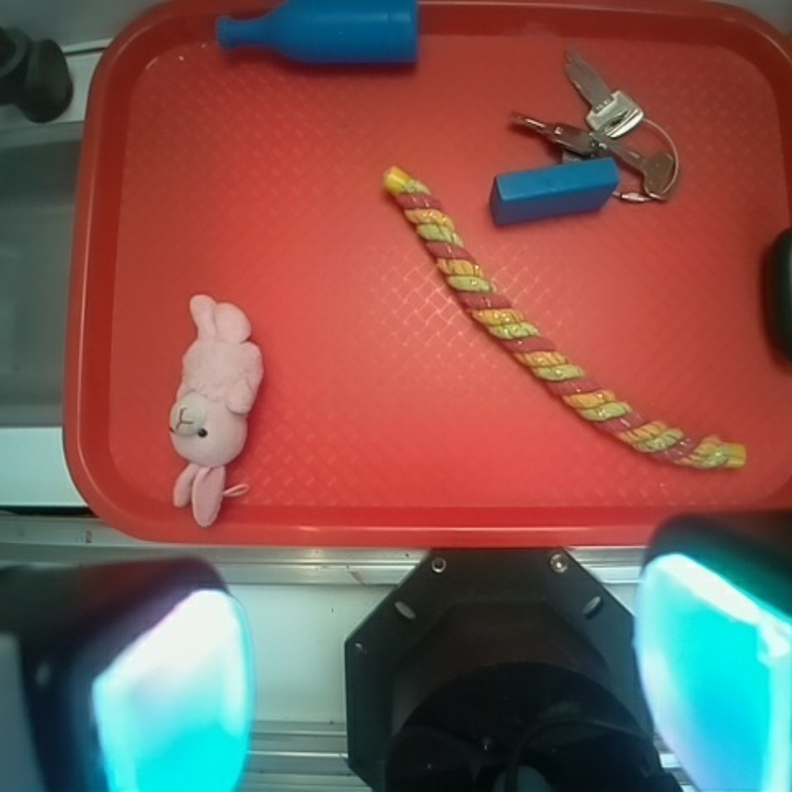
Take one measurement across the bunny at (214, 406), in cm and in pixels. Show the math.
True span ≈ 10.7 cm
Edges: (198, 523), (229, 304)
Apparent span = √((229 - 198)² + (523 - 304)²) = 221 px
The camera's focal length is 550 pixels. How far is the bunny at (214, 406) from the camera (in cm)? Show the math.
Distance from the camera = focal length × true span / apparent span = 550 × 10.7 / 221 = 26.6 cm
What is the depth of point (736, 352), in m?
0.303
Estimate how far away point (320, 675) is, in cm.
28.7
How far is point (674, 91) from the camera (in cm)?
31.2
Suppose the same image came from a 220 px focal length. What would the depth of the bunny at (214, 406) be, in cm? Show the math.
Distance from the camera = focal length × true span / apparent span = 220 × 10.7 / 221 = 10.7 cm
